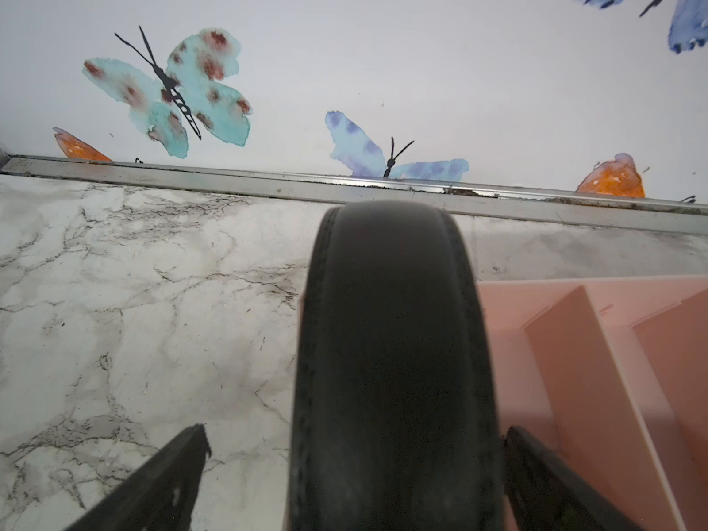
[request] What's the distance from my viewpoint to point (160, 82)? (in cm) No need to be exact. Write numbers in words.
[reply] twenty-six centimetres
[request] does point (92, 447) sit closer to the lens than point (656, 166) does
[reply] yes
[request] Out of point (556, 399) and point (4, 139), which one is the farther away?
[reply] point (4, 139)
[request] What depth does the camera see point (141, 299) at? (in cm) No need to be exact. Write numbers in words.
[reply] twenty-three centimetres
[request] Is point (613, 158) in excess of 20 centimetres from the lens?
[reply] yes
